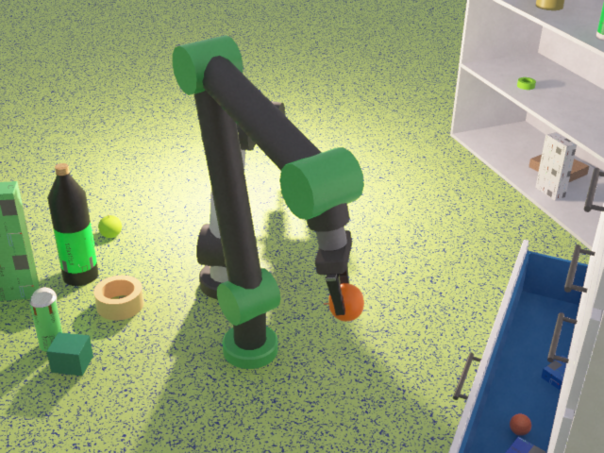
Need depth of the surface at (411, 225) from the camera. A rough figure will do.
Answer:
2.2 metres
The bottle at pixel (72, 228) — depth? A rough figure will do.
Answer:
1.8 metres
Are the camera and the surface at (69, 355) separated by more than 3 metres? Write 1 for yes and 0 for no.
Answer:
0
